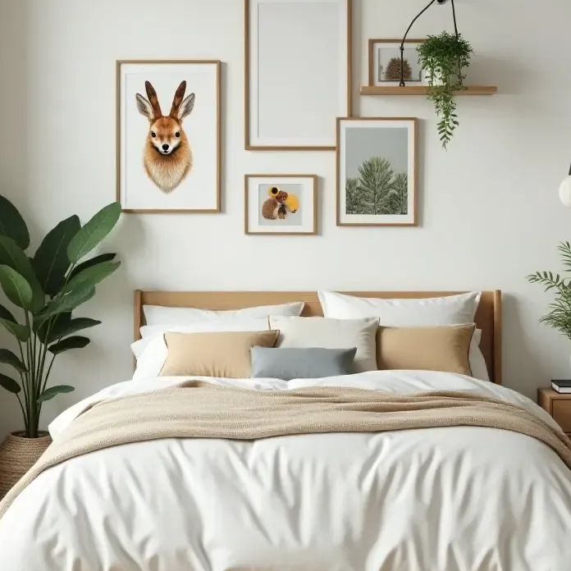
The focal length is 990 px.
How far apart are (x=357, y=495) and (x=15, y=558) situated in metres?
1.02

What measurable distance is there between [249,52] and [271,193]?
28.3 inches

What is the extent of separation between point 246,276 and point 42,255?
40.4 inches

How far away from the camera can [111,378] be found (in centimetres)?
511

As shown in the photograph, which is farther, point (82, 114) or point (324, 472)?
point (82, 114)

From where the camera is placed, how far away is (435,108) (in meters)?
5.07

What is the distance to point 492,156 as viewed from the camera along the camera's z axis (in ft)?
16.7

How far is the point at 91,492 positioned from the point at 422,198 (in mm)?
2718

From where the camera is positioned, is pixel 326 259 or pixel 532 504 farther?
pixel 326 259

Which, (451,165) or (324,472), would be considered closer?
(324,472)

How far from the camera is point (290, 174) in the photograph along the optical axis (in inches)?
201

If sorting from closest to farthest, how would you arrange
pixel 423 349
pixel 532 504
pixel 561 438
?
pixel 532 504 → pixel 561 438 → pixel 423 349

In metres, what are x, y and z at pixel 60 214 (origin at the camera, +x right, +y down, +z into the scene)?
(-1.15, -0.36, 5.10)

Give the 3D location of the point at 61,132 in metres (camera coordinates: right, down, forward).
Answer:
(-1.14, -0.78, 5.11)

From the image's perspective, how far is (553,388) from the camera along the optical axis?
4880 mm

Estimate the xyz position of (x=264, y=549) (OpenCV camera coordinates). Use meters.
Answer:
(-0.06, 0.77, 2.85)

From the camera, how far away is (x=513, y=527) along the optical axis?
9.42 feet

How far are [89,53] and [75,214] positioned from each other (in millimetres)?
822

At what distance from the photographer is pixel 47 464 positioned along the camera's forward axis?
307cm

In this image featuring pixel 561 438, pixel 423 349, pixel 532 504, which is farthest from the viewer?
pixel 423 349

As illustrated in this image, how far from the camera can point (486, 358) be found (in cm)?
504

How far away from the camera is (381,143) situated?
508 centimetres

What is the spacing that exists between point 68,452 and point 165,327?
69.8 inches
